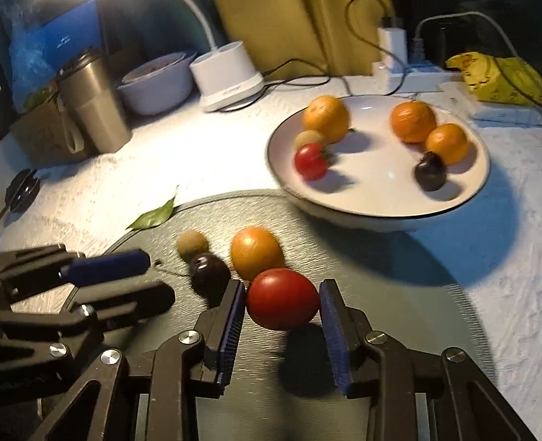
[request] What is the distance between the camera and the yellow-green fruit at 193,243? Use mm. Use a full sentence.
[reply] Along the camera's viewing axis, the yellow-green fruit at 193,243 is 169 mm out.
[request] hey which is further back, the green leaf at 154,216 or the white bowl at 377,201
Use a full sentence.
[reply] In terms of distance to the camera, between the green leaf at 154,216 and the white bowl at 377,201 the larger belongs to the green leaf.
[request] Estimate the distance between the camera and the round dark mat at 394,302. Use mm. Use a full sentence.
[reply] The round dark mat at 394,302 sits 133 mm from the camera.
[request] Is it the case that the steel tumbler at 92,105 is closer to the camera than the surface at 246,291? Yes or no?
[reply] No.
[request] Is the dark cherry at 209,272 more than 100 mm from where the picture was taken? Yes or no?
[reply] Yes.
